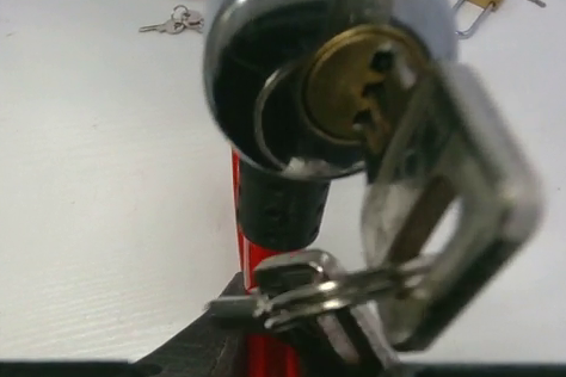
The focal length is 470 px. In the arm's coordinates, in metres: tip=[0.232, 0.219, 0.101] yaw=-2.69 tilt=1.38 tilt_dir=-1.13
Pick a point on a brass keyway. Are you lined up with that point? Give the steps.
Brass keyway: at (362, 70)
Where the gripper would land, going straight down: (273, 286)
Offset right in the picture: about 0.012 m
Offset up in the picture: about 0.003 m
Picture right, in the arm's axes = (cos(yaw), sin(yaw)) = (cos(-2.69), sin(-2.69)) = (-0.900, -0.436)
Picture up, in the arm's axes = (-sin(yaw), cos(yaw)) = (0.436, -0.900)
Move = offset right * picture right + offset up * picture up = 0.012 * (-0.900, -0.436) + 0.003 * (0.436, -0.900) = (-0.009, -0.008) m
Goal = tip + move = (0.232, 0.219) + (-0.009, -0.008) = (0.223, 0.211) m
Length of the move = sqrt((-0.009)^2 + (-0.008)^2) = 0.012 m
Lined up (within 0.02 m)? 0.012 < 0.02, so yes
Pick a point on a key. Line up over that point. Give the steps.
Key: at (171, 26)
Where the gripper would land, going straight down: (273, 286)
Offset right in the picture: about -0.073 m
Offset up in the picture: about 0.237 m
Picture right, in the arm's axes = (cos(yaw), sin(yaw)) = (cos(-2.69), sin(-2.69)) = (-0.900, -0.436)
Picture up, in the arm's axes = (-sin(yaw), cos(yaw)) = (0.436, -0.900)
Move = offset right * picture right + offset up * picture up = -0.073 * (-0.900, -0.436) + 0.237 * (0.436, -0.900) = (0.169, -0.181) m
Goal = tip + move = (0.232, 0.219) + (0.169, -0.181) = (0.401, 0.038) m
Length of the move = sqrt(0.169^2 + (-0.181)^2) = 0.248 m
Lined up before the move (within 0.02 m)? 0.248 >= 0.02, so no
